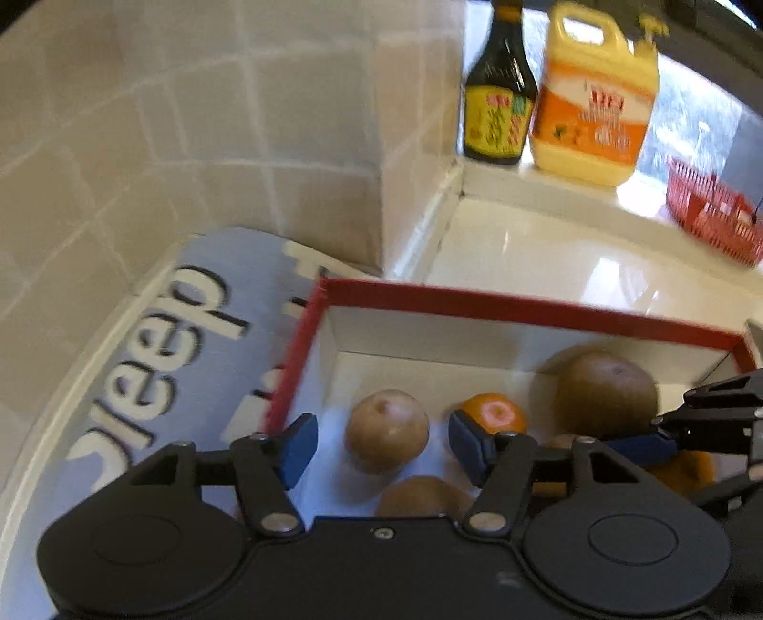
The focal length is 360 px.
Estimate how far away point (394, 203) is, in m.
0.222
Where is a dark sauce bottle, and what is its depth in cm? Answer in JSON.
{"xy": [499, 89], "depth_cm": 30.6}
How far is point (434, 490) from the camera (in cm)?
13.8
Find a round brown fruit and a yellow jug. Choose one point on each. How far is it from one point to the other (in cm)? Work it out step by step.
Round brown fruit: at (387, 427), depth ≈ 16.5 cm
Yellow jug: at (597, 95), depth ≈ 27.1 cm
Difference across the image ≈ 38.5 cm
Depth difference = 27.1 − 16.5 = 10.6 cm
Straight-line distance = √(difference across the image² + depth difference²) = √(38.5² + 10.6²) = 39.9 cm
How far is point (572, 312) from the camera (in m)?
0.175
